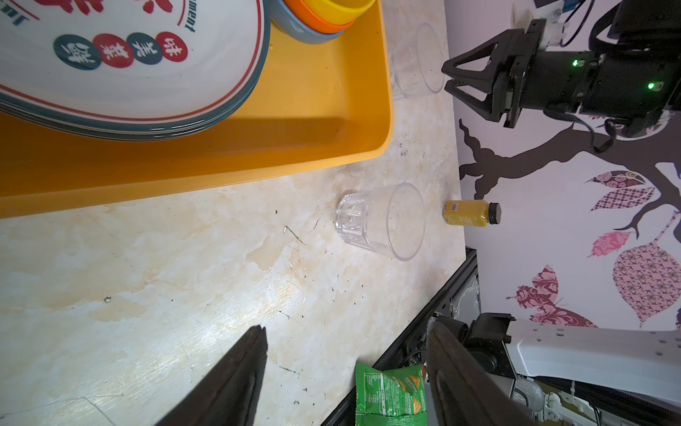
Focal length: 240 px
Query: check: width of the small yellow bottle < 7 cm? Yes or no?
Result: yes
